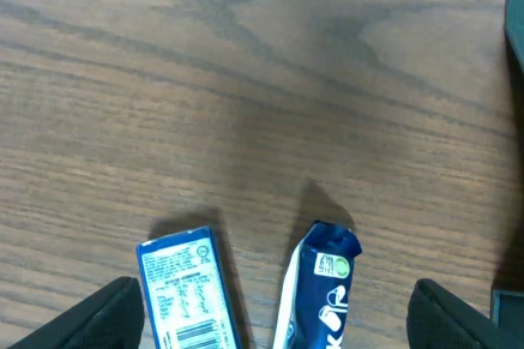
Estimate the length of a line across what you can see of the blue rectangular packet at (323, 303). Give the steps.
Real span ≈ 3.5 cm
Endpoints: (281, 295), (347, 309)
Span in the image = √((347 - 281)² + (309 - 295)²) = 67 px
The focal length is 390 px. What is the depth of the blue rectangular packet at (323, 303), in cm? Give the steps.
Distance = focal length × real span / span in the image = 390 × 3.5 / 67 = 20.4 cm
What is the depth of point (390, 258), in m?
0.22
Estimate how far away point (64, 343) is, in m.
0.06
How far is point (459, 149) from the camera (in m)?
0.23
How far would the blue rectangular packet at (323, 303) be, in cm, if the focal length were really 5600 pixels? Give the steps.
Distance = focal length × real span / span in the image = 5600 × 3.5 / 67 = 292.5 cm
